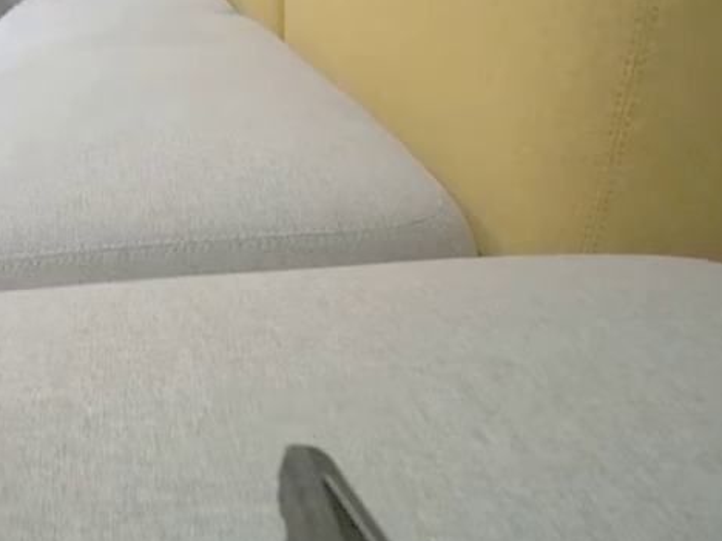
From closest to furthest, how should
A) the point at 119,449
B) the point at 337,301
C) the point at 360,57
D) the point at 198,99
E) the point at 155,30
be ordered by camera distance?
1. the point at 119,449
2. the point at 337,301
3. the point at 198,99
4. the point at 360,57
5. the point at 155,30

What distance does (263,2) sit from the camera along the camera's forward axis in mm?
1702

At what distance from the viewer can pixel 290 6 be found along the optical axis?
1482 millimetres

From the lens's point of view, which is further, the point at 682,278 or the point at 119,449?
the point at 682,278

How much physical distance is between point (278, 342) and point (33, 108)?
56.9cm

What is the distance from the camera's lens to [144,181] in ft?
1.945

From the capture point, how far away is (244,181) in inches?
23.86

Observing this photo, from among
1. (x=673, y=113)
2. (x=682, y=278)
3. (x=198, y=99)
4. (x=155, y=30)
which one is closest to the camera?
(x=682, y=278)

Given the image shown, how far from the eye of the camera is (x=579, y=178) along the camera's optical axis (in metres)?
0.598

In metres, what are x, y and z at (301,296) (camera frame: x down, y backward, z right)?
(0.012, -0.376, -0.027)

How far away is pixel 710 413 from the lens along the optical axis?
304mm

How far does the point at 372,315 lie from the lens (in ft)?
1.176

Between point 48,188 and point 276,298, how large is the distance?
29.8cm

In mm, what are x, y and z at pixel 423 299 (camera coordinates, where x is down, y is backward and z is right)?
(14, -381, 27)

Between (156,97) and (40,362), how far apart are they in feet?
1.796

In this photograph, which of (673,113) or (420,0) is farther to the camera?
(420,0)

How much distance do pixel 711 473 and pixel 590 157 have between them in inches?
13.83

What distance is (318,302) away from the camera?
1.210 feet

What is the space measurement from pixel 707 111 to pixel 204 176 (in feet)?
1.060

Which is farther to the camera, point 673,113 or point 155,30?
point 155,30

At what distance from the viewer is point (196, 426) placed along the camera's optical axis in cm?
25.8

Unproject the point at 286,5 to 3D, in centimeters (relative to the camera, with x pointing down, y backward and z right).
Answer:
(-47.9, -151.3, -14.4)

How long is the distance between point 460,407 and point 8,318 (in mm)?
203
